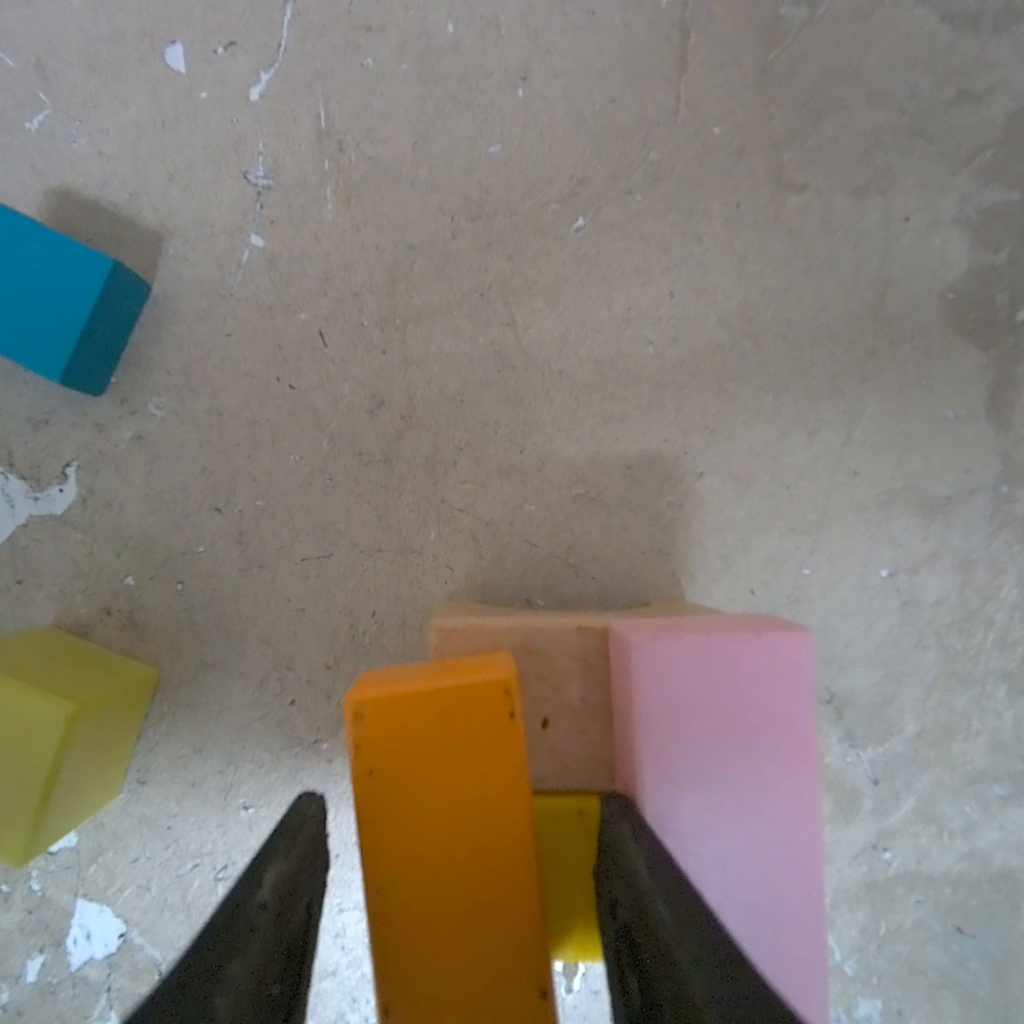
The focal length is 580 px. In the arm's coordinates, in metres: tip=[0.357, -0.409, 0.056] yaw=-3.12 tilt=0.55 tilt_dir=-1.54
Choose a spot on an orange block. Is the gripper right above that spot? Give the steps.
Orange block: at (427, 883)
Where the gripper would land: (456, 837)
Error right in the picture ≈ -0.004 m
Error up in the picture ≈ -0.001 m
Picture right, in the arm's axes = (cos(yaw), sin(yaw)) = (cos(-3.12), sin(-3.12)) = (-1.000, -0.022)
Picture up, in the arm's axes = (-sin(yaw), cos(yaw)) = (0.022, -1.000)
Move = error right × picture right + error up × picture up = -0.004 × (-1.000, -0.022) + (-0.001) × (0.022, -1.000) = (0.004, 0.001) m
New position = tip + move = (0.357, -0.409) + (0.004, 0.001) = (0.361, -0.408) m
Length of the move = √(0.004² + 0.001²) = 0.004 m
Lined up (within 0.02 m)? 0.004 < 0.02, so yes
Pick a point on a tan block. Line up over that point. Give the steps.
Tan block: at (553, 642)
Where the gripper would land: (456, 837)
Error right in the picture ≈ 0.018 m
Error up in the picture ≈ 0.029 m
Picture right, in the arm's axes = (cos(yaw), sin(yaw)) = (cos(-3.12), sin(-3.12)) = (-1.000, -0.022)
Picture up, in the arm's axes = (-sin(yaw), cos(yaw)) = (0.022, -1.000)
Move = error right × picture right + error up × picture up = 0.018 × (-1.000, -0.022) + 0.029 × (0.022, -1.000) = (-0.017, -0.029) m
New position = tip + move = (0.357, -0.409) + (-0.017, -0.029) = (0.340, -0.438) m
Length of the move = √((-0.017)² + (-0.029)²) = 0.034 m
Lined up to begin with (within 0.02 m)? 0.034 ≥ 0.02, so no
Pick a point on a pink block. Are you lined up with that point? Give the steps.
Pink block: at (712, 677)
Where the gripper would land: (456, 837)
Error right in the picture ≈ 0.041 m
Error up in the picture ≈ 0.025 m
Picture right, in the arm's axes = (cos(yaw), sin(yaw)) = (cos(-3.12), sin(-3.12)) = (-1.000, -0.022)
Picture up, in the arm's axes = (-sin(yaw), cos(yaw)) = (0.022, -1.000)
Move = error right × picture right + error up × picture up = 0.041 × (-1.000, -0.022) + 0.025 × (0.022, -1.000) = (-0.040, -0.026) m
New position = tip + move = (0.357, -0.409) + (-0.040, -0.026) = (0.317, -0.435) m
Length of the move = √((-0.040)² + (-0.026)²) = 0.048 m
Lined up (within 0.02 m)? 0.048 ≥ 0.02, so no
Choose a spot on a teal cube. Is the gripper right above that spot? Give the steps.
Teal cube: at (47, 304)
Where the gripper would land: (456, 837)
Error right in the picture ≈ -0.089 m
Error up in the picture ≈ 0.095 m
Picture right, in the arm's axes = (cos(yaw), sin(yaw)) = (cos(-3.12), sin(-3.12)) = (-1.000, -0.022)
Picture up, in the arm's axes = (-sin(yaw), cos(yaw)) = (0.022, -1.000)
Move = error right × picture right + error up × picture up = -0.089 × (-1.000, -0.022) + 0.095 × (0.022, -1.000) = (0.091, -0.093) m
New position = tip + move = (0.357, -0.409) + (0.091, -0.093) = (0.448, -0.502) m
Length of the move = √(0.091² + (-0.093)²) = 0.130 m
Lined up (within 0.02 m)? 0.130 ≥ 0.02, so no
